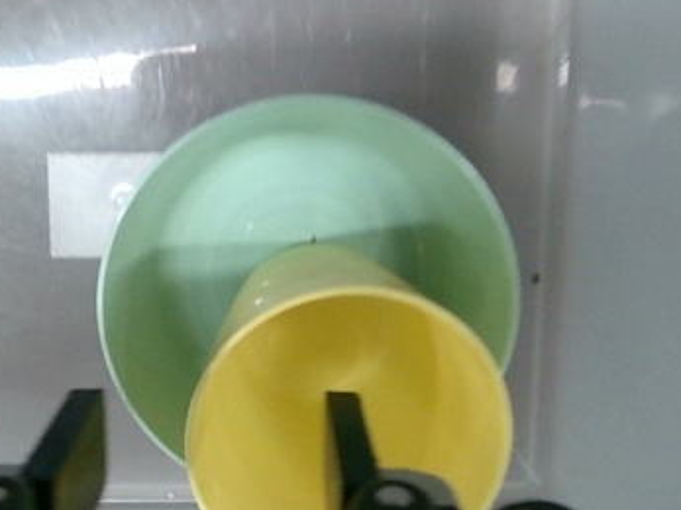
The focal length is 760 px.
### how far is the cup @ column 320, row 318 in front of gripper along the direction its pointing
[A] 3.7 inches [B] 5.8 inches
[A] 3.7 inches

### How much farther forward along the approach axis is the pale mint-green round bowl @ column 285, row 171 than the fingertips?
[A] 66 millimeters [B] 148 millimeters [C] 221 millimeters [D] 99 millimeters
[D] 99 millimeters

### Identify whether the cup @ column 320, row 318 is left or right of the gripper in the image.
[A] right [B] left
[A] right

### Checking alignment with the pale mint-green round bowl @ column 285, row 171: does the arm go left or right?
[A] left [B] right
[B] right

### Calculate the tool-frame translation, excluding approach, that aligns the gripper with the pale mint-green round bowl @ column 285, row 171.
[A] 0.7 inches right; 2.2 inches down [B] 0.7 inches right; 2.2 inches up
[B] 0.7 inches right; 2.2 inches up

